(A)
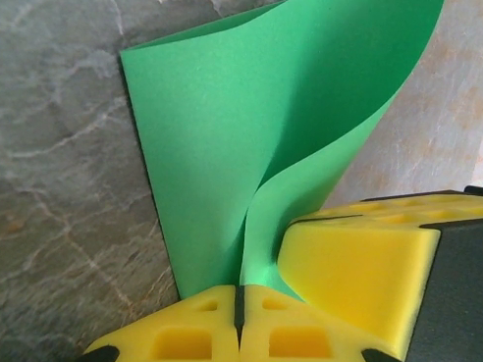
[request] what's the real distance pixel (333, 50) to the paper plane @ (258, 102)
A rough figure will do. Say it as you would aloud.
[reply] Three centimetres
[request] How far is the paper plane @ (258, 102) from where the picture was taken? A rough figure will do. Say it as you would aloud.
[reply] Eight centimetres
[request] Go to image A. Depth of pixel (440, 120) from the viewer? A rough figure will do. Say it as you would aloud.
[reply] Twenty-five centimetres
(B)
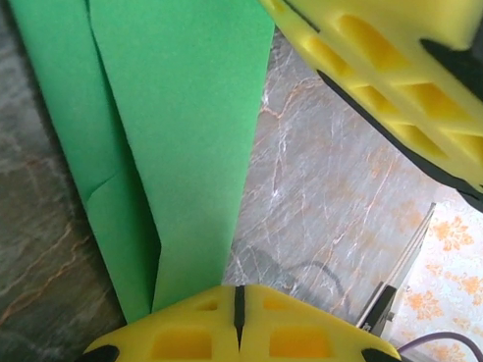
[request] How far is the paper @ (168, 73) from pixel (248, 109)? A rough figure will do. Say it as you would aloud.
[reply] Two centimetres
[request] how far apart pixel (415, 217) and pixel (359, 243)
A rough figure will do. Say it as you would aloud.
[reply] Twenty-three centimetres
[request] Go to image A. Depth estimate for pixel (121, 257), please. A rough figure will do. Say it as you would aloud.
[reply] Seven centimetres
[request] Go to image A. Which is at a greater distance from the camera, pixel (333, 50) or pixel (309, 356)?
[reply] Pixel (333, 50)
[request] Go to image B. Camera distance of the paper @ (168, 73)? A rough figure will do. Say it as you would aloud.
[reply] Six centimetres
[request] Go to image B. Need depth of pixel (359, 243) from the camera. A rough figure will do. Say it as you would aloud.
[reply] Twenty-two centimetres
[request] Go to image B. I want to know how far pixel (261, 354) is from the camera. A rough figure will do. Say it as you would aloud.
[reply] Six centimetres
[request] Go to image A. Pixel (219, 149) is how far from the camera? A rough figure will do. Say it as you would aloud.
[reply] Eight centimetres
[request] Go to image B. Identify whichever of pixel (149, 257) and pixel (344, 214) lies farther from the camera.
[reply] Pixel (344, 214)
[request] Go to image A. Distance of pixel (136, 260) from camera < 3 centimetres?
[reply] No
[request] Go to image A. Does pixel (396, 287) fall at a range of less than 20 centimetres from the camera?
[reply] Yes
